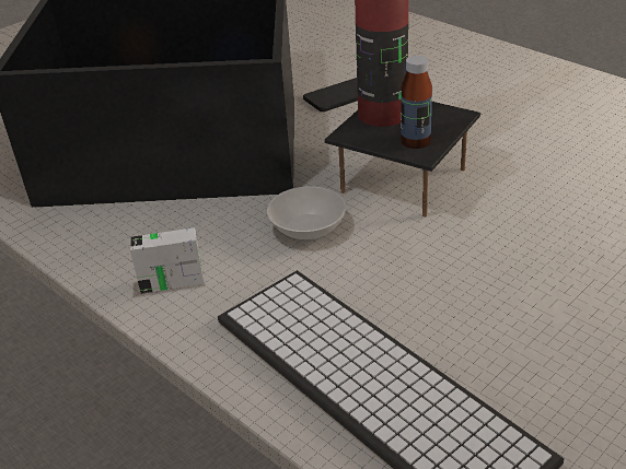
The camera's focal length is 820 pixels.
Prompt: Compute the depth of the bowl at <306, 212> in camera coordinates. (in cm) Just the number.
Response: 122

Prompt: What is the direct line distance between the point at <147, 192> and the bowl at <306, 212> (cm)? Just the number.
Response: 25

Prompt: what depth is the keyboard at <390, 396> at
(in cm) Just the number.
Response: 91

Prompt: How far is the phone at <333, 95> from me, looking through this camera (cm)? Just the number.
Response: 151

